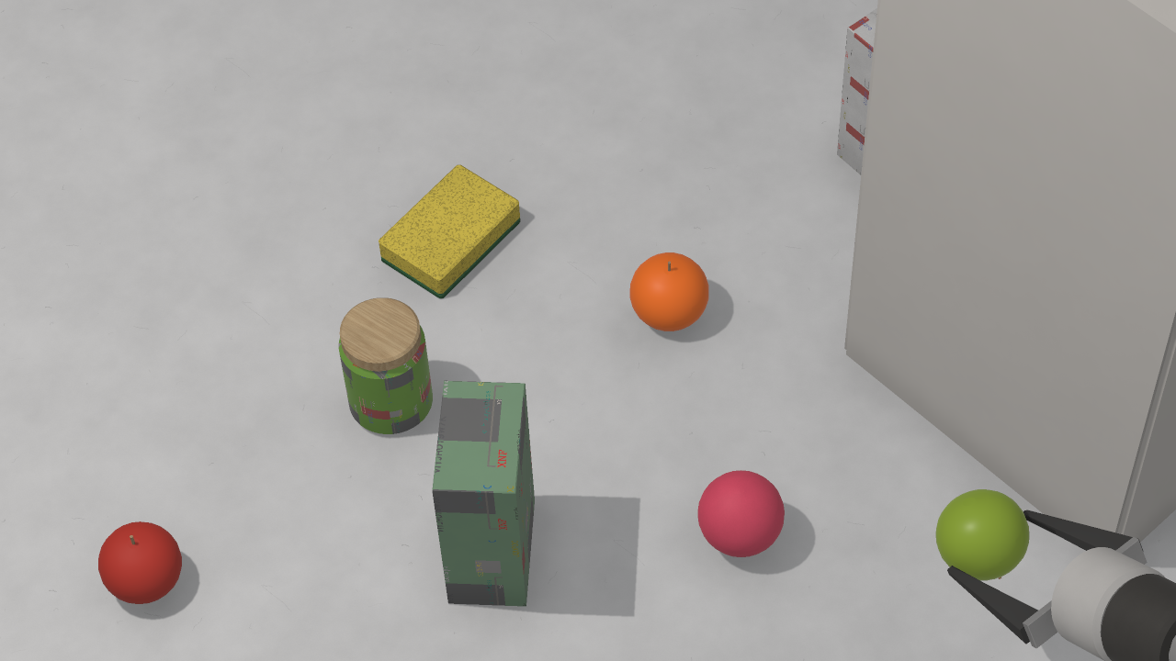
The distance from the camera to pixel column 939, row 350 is 6.5 feet.
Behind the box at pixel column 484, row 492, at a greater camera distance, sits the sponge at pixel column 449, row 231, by 1.0 feet.
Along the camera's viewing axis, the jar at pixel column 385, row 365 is 6.5 feet out.
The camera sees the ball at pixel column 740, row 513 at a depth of 6.4 feet.
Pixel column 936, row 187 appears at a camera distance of 6.0 feet.
